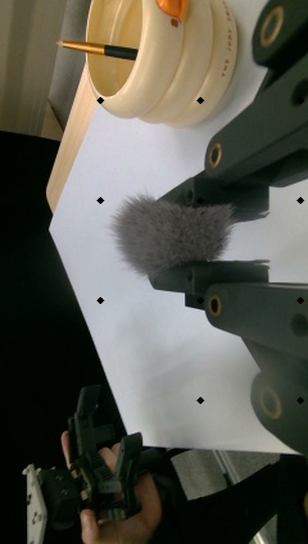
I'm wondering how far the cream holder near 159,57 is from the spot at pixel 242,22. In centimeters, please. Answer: 9.8 cm
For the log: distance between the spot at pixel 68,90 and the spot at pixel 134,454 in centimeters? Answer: 204.5 cm
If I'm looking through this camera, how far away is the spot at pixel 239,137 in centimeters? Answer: 6.1 cm
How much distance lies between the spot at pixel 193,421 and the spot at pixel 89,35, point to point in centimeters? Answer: 44.2 cm
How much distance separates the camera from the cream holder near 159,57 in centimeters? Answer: 19.2 cm
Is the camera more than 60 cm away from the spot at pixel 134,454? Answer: no
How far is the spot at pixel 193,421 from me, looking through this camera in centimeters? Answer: 38.0 cm
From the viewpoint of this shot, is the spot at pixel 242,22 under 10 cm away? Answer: no
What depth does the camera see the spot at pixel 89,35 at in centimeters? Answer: 23.2 cm
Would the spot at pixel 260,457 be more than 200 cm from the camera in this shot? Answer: no
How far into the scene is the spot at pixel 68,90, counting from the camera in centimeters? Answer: 174.1 cm
